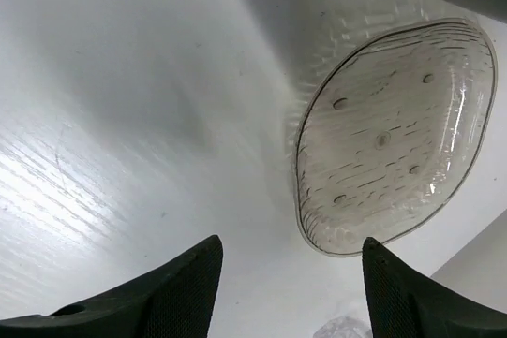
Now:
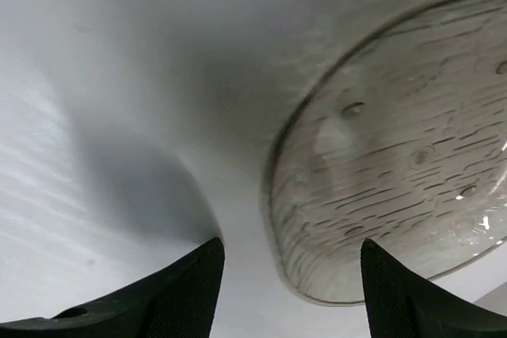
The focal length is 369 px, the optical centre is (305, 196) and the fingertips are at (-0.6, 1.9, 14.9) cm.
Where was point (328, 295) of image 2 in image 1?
[325, 247]
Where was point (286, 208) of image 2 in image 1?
[300, 174]
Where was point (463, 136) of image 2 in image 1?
[407, 125]
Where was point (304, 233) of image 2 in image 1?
[307, 198]
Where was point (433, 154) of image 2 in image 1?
[389, 138]
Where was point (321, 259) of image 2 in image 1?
[318, 221]
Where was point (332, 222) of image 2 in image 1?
[325, 189]
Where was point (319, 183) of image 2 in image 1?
[318, 156]
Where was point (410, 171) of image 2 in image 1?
[376, 151]
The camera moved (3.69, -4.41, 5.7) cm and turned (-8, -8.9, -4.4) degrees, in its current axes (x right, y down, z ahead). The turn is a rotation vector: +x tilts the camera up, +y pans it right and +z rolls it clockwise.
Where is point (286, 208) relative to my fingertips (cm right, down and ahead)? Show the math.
Same point in image 1: (300, 174)
Lens distortion: small
Corrected for the turn = (300, 174) rotated by (8, 8.9, 4.4) degrees = (362, 123)
Parallax in y = 123 - 208 = -85 px
Pixels from centre = 123 - 196 = -73 px
Depth = (focal length · move down - pixels from centre · move ahead) / parallax = (369 · (-4.41) - (-73) · 5.7) / (-85) = (-1627.29 - (-416.1)) / (-85) = -1211.19 / (-85) = 14.2 cm
Right of the camera = (x - centre x) · depth / focal length = (286 - 305) · 14.2 / 369 = -0.7 cm
Down from the camera = (y - centre y) · depth / focal length = (208 - 196) · 14.2 / 369 = 0.5 cm
Offset = (right, down, depth) - fingertips = (-0.7, 0.5, 14.2) - (-0.6, 1.9, 14.9) = (-0.1, -1.4, -0.7) cm
Would closing now pinch that exact spot? maybe
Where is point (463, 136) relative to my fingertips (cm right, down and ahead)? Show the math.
Same point in image 1: (407, 125)
Lens distortion: small
Corrected for the turn = (407, 125) rotated by (8, 8.9, 4.4) degrees = (485, 75)
Parallax in y = 75 - 136 = -61 px
Pixels from centre = 75 - 196 = -121 px
Depth = (focal length · move down - pixels from centre · move ahead) / parallax = (369 · (-4.41) - (-121) · 5.7) / (-61) = (-1627.29 - (-689.7)) / (-61) = -937.59 / (-61) = 15.4 cm
Right of the camera = (x - centre x) · depth / focal length = (463 - 305) · 15.4 / 369 = 6.6 cm
Down from the camera = (y - centre y) · depth / focal length = (136 - 196) · 15.4 / 369 = -2.5 cm
Offset = (right, down, depth) - fingertips = (6.6, -2.5, 15.4) - (-0.6, 1.9, 14.9) = (7.2, -4.4, 0.5) cm
Would closing now pinch that exact spot? no
